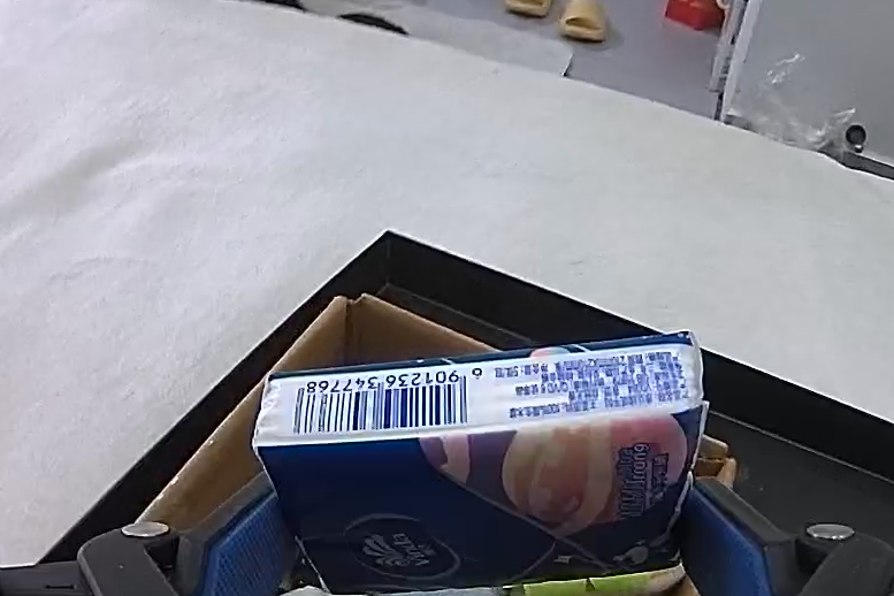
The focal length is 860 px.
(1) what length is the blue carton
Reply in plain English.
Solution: close to 54 mm
